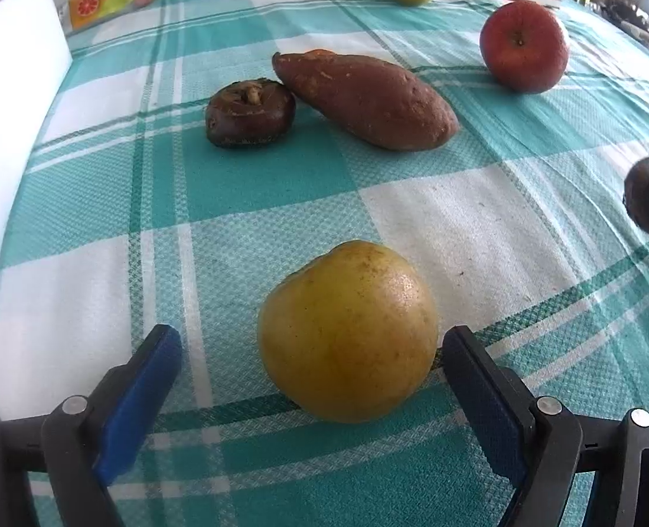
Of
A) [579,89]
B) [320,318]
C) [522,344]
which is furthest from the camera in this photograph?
[579,89]

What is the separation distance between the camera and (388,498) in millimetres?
91

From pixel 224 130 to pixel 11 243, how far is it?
12.6 cm

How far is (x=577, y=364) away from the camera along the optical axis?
0.365 ft

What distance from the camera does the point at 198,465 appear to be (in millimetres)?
96

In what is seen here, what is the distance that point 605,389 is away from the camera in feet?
0.343

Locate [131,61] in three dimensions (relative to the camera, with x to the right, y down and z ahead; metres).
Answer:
(-0.157, -0.162, 0.232)

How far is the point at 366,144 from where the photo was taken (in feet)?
0.566

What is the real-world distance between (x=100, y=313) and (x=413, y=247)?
0.124m

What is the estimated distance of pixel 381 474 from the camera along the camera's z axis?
0.096 meters

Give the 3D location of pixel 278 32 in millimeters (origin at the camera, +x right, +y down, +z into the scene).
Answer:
(-36, -186, 251)

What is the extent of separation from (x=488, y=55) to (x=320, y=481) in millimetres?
257

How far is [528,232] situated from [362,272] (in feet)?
0.337

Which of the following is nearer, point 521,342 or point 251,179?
point 521,342

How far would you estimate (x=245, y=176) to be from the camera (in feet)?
0.522

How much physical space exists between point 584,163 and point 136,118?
27.4 centimetres

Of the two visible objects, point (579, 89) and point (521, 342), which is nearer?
point (521, 342)

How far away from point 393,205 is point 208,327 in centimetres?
8.9

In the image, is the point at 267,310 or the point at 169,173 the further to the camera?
the point at 169,173

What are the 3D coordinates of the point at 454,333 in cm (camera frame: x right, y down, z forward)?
(4.0, 2.2, 10.6)

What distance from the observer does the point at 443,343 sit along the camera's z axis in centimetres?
11.1

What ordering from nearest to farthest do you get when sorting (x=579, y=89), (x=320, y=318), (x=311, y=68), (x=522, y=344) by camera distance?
(x=320, y=318), (x=522, y=344), (x=311, y=68), (x=579, y=89)

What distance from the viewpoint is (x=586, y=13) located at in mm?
434
